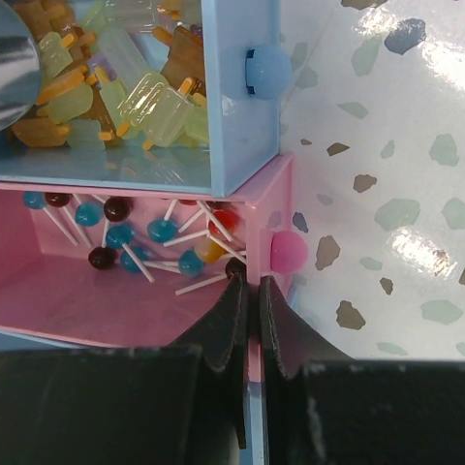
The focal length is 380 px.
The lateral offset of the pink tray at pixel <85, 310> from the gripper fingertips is 8.4 cm left.
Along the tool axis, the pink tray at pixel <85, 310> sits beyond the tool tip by 1.1 cm.
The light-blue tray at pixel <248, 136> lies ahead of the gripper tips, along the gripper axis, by 3.8 cm.
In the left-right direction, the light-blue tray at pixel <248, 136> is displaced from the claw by 0.2 cm left.
